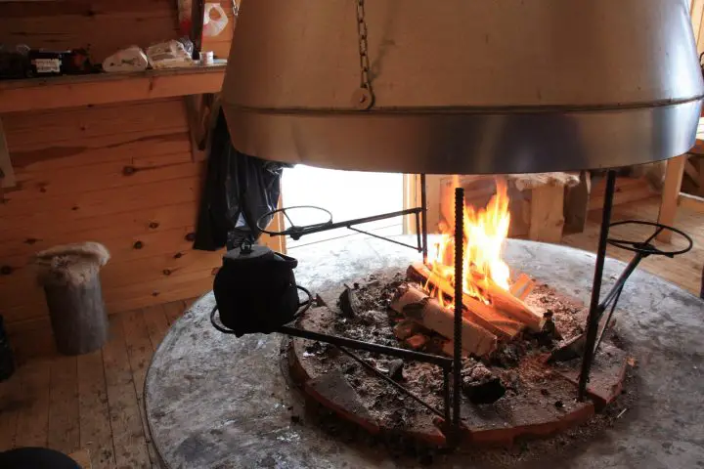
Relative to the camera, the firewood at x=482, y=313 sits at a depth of 7.7 feet.
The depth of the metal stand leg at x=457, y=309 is 6.0 feet.
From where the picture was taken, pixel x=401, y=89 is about 5.3 feet away.
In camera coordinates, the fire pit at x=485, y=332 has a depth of 7.3 feet.
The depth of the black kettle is 6.4 feet.
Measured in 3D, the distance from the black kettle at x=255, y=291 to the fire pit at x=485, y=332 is 2.1 feet.
